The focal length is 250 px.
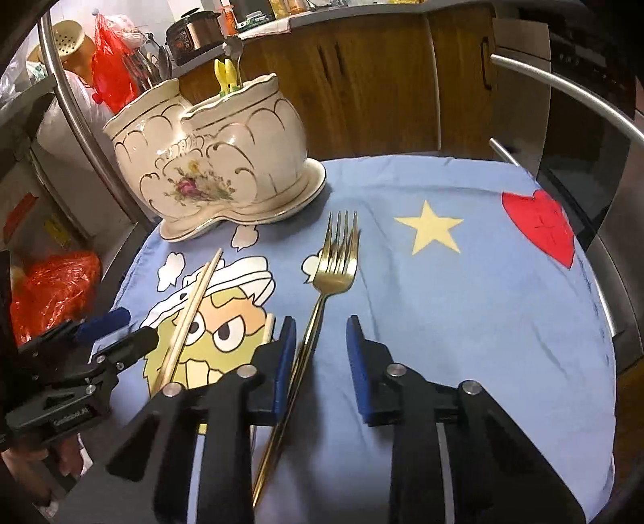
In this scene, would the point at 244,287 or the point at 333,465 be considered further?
the point at 244,287

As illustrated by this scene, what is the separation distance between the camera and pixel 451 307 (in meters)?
0.13

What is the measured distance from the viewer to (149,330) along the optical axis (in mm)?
137

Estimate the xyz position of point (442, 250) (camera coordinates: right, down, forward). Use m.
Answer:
(0.082, -0.010, 0.151)

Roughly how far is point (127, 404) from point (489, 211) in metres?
0.33

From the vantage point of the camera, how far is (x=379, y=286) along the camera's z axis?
0.486 feet

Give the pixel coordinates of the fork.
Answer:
[322, 306]

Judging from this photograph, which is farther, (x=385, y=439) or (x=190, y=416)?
(x=385, y=439)

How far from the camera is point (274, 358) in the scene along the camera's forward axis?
9.0 cm

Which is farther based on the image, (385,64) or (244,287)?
(385,64)

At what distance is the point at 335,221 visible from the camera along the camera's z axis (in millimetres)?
194

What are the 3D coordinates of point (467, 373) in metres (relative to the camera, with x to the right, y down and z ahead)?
(0.075, 0.055, 0.100)

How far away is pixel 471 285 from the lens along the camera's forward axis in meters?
0.13

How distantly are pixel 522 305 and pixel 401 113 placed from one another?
101.8 cm

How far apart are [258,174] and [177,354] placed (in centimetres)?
14.3

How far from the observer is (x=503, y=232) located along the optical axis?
0.14 meters

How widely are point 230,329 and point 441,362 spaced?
0.431ft

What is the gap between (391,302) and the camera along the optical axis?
5.47 inches
